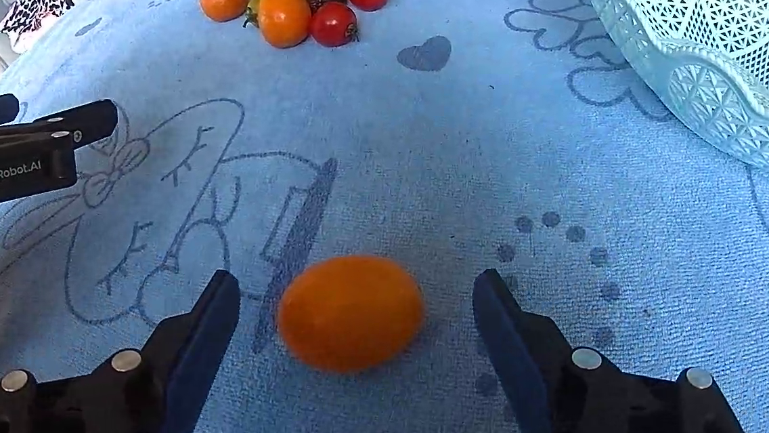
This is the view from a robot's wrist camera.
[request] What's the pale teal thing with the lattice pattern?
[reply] It's a plastic basket with openwork sides.
[request] Let's figure out how wide the loose orange fruit at column 351, row 314 is.
[reply] 4.5 centimeters.
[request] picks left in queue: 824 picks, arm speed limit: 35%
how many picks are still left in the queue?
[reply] There are 824 picks left in the queue.
[request] Which one is more in the foreground, the blue towel at column 426, row 148 or the loose orange fruit at column 351, row 314?
[reply] The loose orange fruit.
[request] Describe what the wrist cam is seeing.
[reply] A blue surface with a soft, towel-like texture and cartoon line drawings fills most of the view, with an orange fruit between two dark gripper fingers. More orange and red fruits sit at the top edge, and a pale teal lattice basket is at the top right. Part of another black device pokes in from the left.
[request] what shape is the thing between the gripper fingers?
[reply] Oval, egg-like
